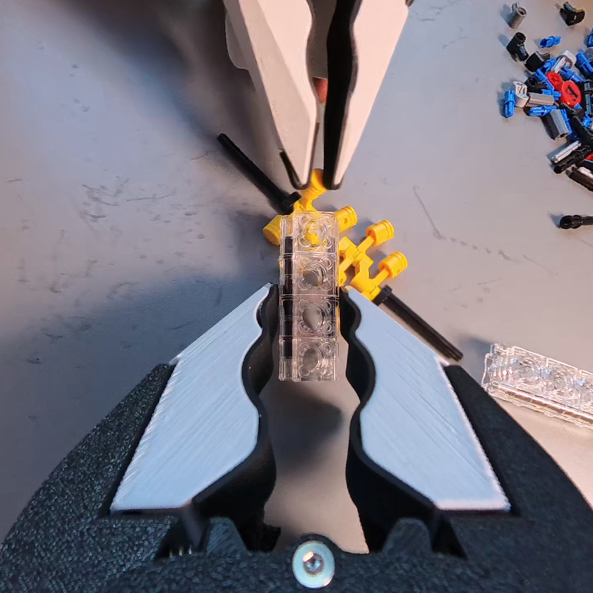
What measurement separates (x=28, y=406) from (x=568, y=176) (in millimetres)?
288

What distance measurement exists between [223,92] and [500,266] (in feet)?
0.54

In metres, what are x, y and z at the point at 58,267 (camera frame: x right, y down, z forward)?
(-0.094, -0.011, 0.153)

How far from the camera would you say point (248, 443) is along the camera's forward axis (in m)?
0.07

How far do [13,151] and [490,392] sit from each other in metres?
0.23

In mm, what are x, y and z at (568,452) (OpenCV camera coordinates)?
(126, 72, 156)

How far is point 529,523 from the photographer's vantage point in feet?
0.18

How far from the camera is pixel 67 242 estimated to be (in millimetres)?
157

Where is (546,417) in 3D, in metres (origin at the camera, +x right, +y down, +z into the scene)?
(0.117, 0.057, 0.161)

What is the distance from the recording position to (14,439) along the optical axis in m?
0.13

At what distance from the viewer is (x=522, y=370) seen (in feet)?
0.48

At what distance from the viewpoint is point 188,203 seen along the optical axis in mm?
171

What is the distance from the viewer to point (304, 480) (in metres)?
0.14

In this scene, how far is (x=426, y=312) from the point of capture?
0.559ft

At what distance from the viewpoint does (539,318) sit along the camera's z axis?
0.18 m

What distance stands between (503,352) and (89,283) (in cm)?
17.6

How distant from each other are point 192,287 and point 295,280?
0.153 ft

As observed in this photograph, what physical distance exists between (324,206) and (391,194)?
37 mm
